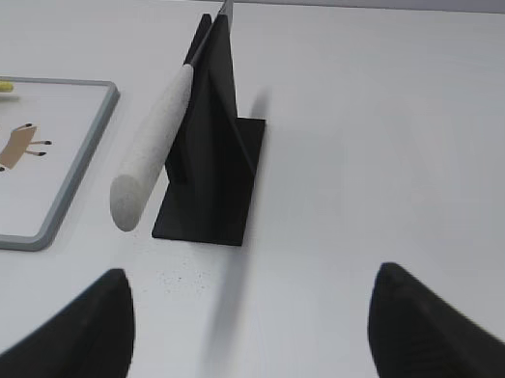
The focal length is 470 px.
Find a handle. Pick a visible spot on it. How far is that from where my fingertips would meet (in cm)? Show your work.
Where the fingertips would meet: at (254, 305), depth ≈ 12.1 cm
Handle: at (133, 184), depth ≈ 24.7 cm
Ahead = object depth - fingertip depth = 24.7 - 12.1 = 12.6 cm
Right of the fingertips ≈ -6.4 cm
Down from the fingertips ≈ -3.7 cm
Total distance = √(ahead² + right² + down²) = √(12.6² + (-6.4)² + (-3.7)²) = 14.6 cm
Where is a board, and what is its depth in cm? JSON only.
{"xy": [21, 146], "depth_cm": 47.1}
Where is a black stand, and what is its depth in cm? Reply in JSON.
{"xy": [212, 160], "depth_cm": 38.6}
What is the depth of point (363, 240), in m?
0.392
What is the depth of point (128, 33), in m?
0.597
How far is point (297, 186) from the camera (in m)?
0.432
